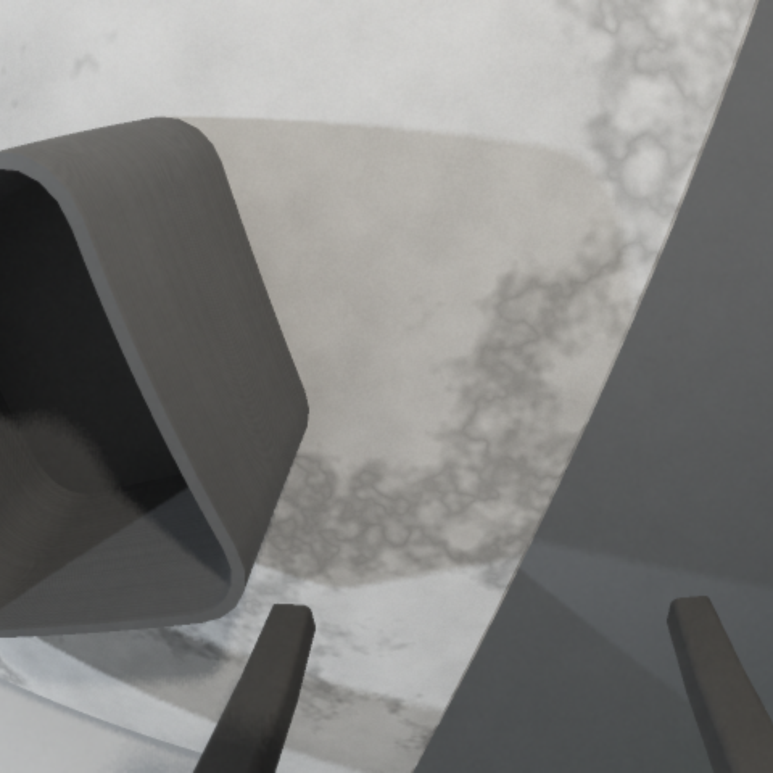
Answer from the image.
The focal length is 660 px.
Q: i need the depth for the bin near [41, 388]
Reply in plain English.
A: Depth: 0.224 metres.
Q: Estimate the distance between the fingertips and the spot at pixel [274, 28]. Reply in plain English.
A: Looks like 0.180 metres.
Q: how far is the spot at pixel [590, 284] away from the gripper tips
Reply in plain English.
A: Approximately 0.117 metres.
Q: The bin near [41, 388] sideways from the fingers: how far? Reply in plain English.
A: Roughly 0.179 metres to the left for the bin near [41, 388].
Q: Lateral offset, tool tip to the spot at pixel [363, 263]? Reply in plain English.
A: 0.041 metres to the left, roughly.
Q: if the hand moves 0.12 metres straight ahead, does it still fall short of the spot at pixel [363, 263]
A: no
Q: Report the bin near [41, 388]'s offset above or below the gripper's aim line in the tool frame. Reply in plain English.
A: A correction of 0.015 metres up.
